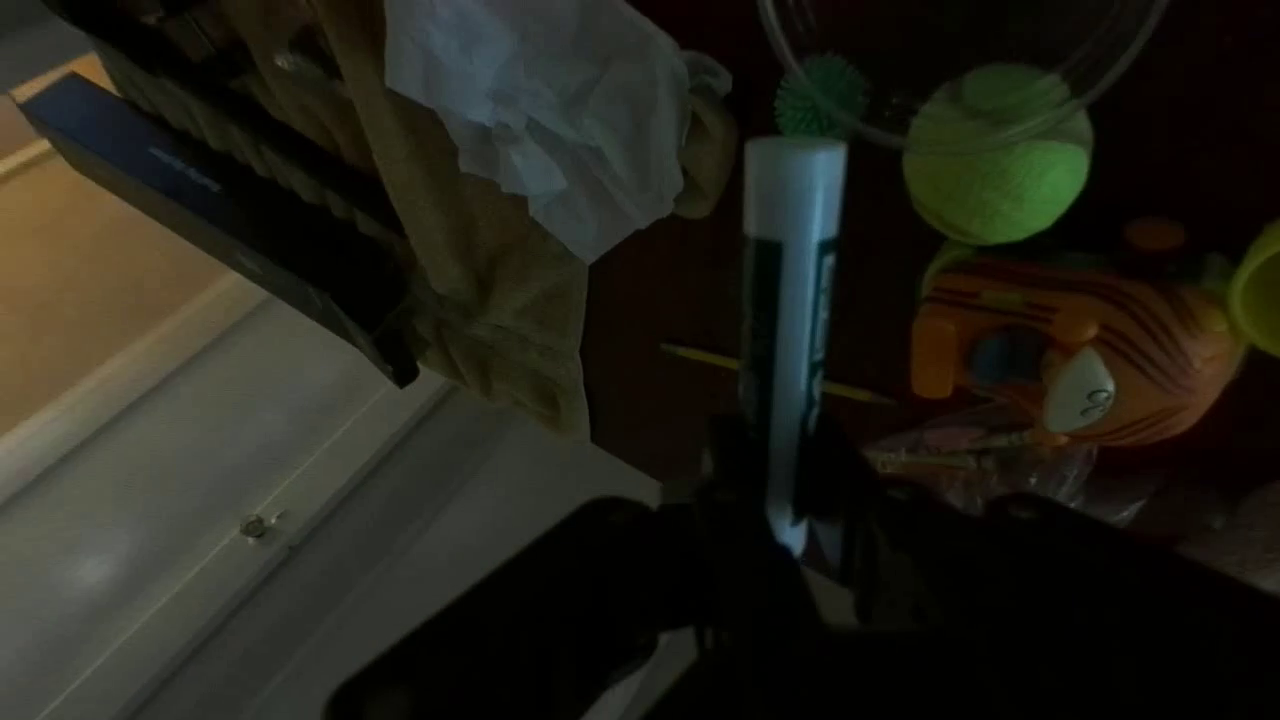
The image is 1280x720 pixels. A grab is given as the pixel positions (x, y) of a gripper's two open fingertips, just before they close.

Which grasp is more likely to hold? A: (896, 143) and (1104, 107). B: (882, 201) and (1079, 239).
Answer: A

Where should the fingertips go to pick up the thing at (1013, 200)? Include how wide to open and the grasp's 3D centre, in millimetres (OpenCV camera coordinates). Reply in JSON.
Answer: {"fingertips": [[889, 105], [1118, 182]], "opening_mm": 86, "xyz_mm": [132, -83, 274]}

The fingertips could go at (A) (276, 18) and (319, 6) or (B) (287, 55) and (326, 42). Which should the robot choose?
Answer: B

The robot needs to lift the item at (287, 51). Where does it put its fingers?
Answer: [[309, 33], [310, 80]]

